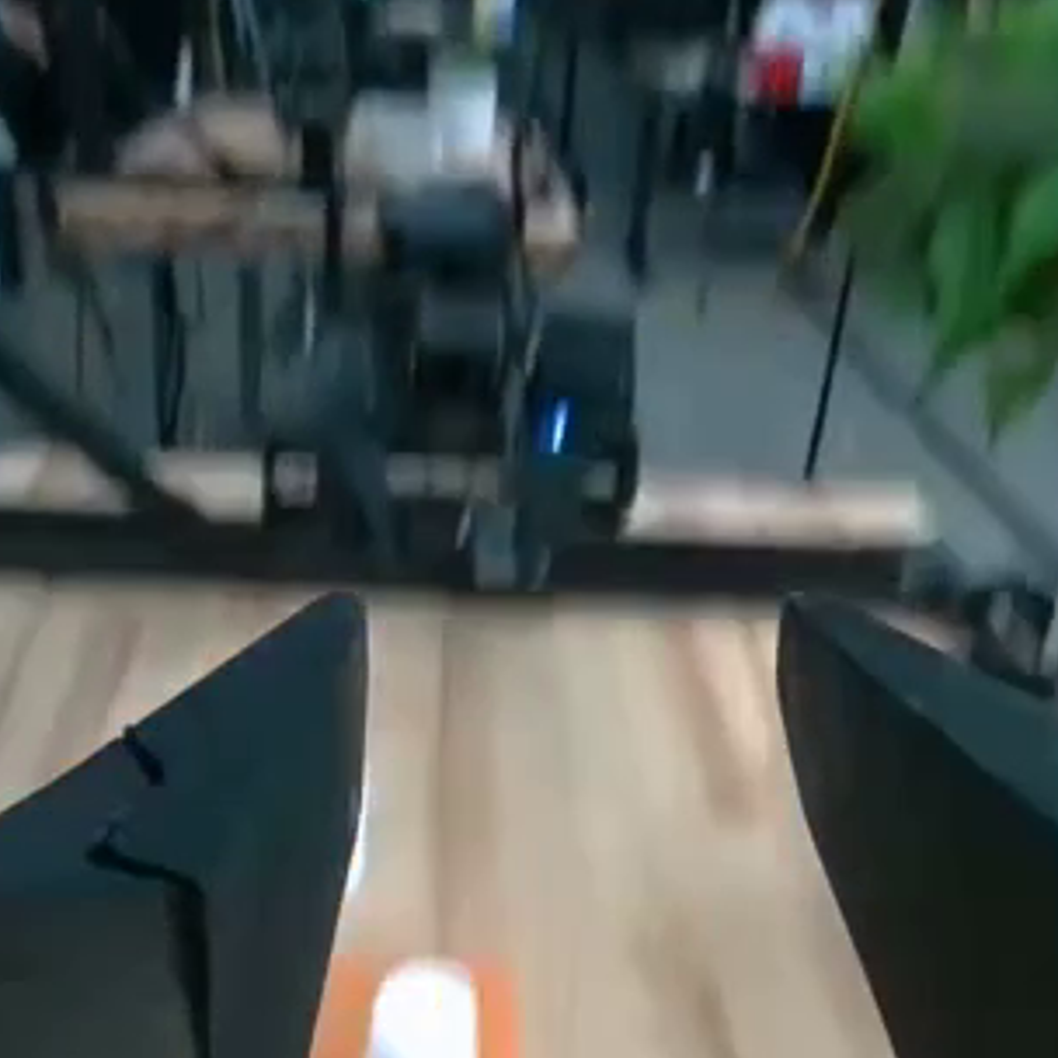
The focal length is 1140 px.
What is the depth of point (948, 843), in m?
0.075
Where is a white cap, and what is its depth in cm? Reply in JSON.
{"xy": [422, 1042], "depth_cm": 38.5}
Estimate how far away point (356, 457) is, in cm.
56.7
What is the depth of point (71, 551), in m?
0.754
